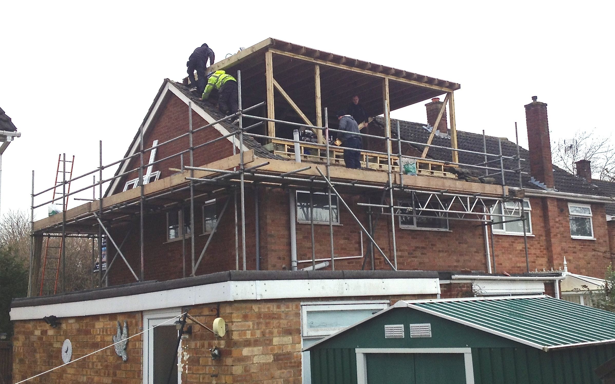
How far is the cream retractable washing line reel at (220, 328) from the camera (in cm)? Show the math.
Endpoints: (219, 317), (219, 337)
Real size ≈ 30.3 cm
Size in the image = 337 − 317 = 20 px
Focal length ≈ 700 px
Distance = focal length × real size ÷ size in the image = 700 × 30.3 ÷ 20 = 1060.5 cm
